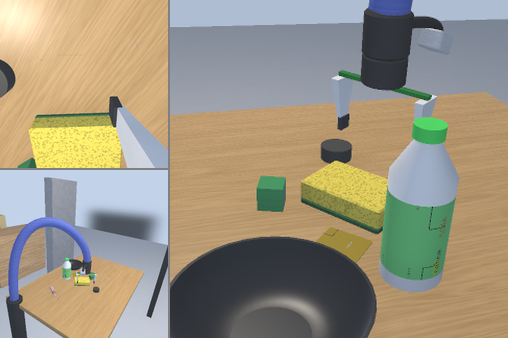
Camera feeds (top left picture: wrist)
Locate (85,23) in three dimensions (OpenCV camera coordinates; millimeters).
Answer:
(2, -65, 152)

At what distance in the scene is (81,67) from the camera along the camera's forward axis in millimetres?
169

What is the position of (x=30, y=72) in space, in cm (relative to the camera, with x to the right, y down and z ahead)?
(-6.5, -1.4, 17.1)

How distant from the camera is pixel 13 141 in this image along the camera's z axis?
0.210 metres

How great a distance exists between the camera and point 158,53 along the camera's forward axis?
0.165 metres

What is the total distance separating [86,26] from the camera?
0.503ft

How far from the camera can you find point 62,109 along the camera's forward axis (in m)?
0.190

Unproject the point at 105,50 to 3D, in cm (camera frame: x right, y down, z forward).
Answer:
(2.5, -3.9, 16.3)

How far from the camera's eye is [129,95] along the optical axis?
184 millimetres

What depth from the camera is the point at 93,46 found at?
0.528 ft

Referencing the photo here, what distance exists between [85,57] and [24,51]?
0.071 m

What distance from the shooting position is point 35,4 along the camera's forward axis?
5.72 inches

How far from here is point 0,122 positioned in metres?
0.197
